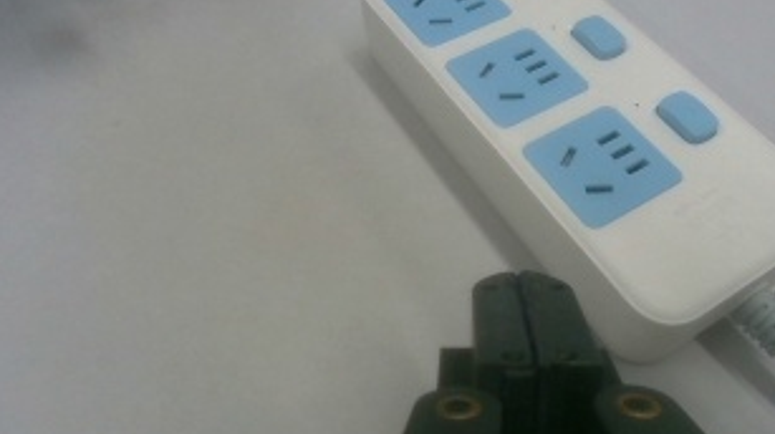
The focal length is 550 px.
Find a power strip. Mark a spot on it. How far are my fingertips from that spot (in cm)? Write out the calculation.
Where the fingertips would meet: at (512, 311), depth ≈ 11.2 cm
Power strip: at (660, 208), depth ≈ 14.9 cm
Forward = object depth − fingertip depth = 14.9 − 11.2 = 3.7 cm
Right of the fingertips ≈ 4.3 cm
Down from the fingertips ≈ -2.6 cm
Straight-line distance = √(forward² + right² + down²) = √(3.7² + 4.3² + (-2.6)²) = 6.2 cm
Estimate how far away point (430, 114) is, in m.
0.19
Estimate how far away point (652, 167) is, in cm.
15.5
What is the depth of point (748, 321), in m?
0.15
